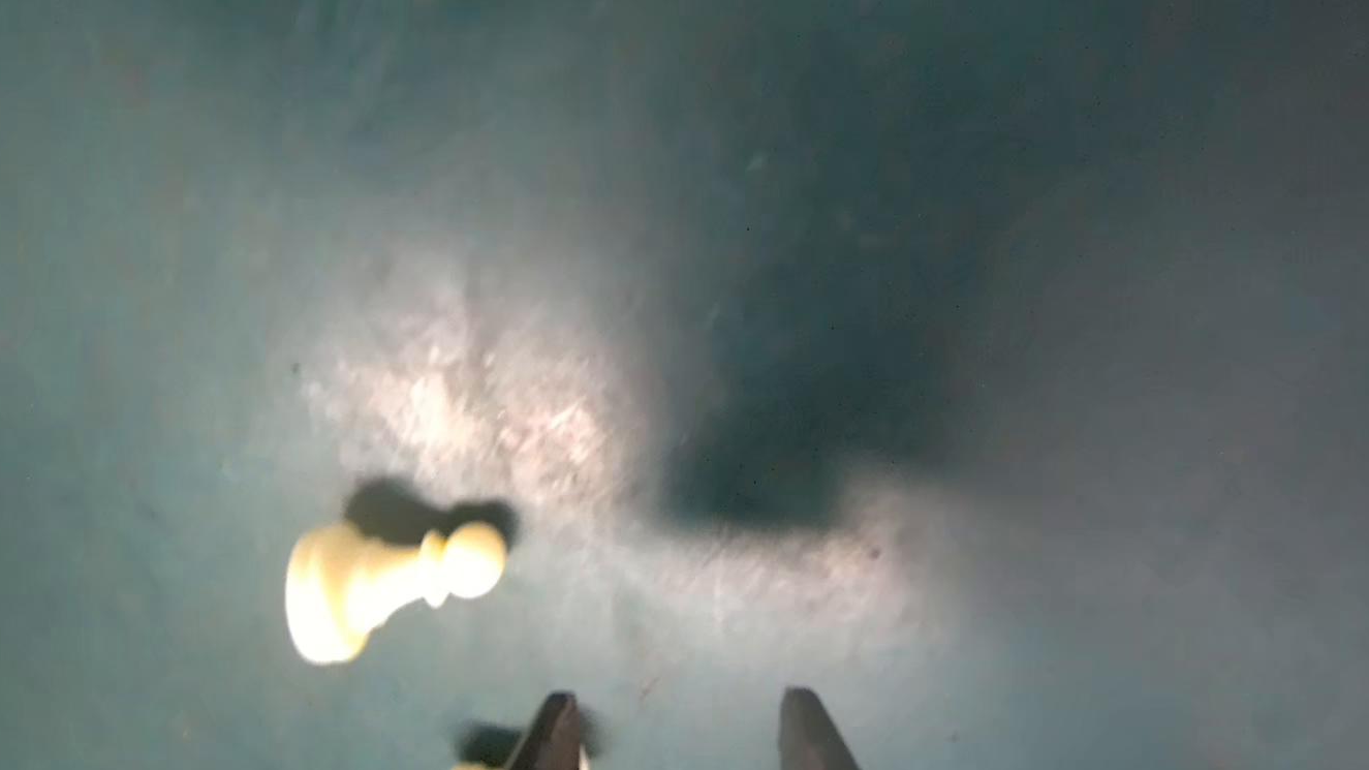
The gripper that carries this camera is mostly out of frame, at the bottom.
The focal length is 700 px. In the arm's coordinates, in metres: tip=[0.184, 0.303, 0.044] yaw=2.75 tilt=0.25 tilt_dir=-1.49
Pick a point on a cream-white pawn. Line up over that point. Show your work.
Cream-white pawn: pixel (352, 576)
Spot straight below the gripper: (685, 584)
Error right in the picture ≈ -0.061 m
Error up in the picture ≈ 0.002 m
Picture right, in the arm's axes = (cos(yaw), sin(yaw)) = (cos(2.75), sin(2.75)) = (-0.924, 0.382)
Picture up, in the arm's axes = (-sin(yaw), cos(yaw)) = (-0.382, -0.924)
Move = error right × picture right + error up × picture up = -0.061 × (-0.924, 0.382) + 0.002 × (-0.382, -0.924) = (0.056, -0.025) m
Target = tip + move = (0.184, 0.303) + (0.056, -0.025) = (0.240, 0.278) m
Length of the move = √(0.056² + (-0.025)²) = 0.061 m
Lined up already (within 0.02 m)? 0.061 ≥ 0.02, so no
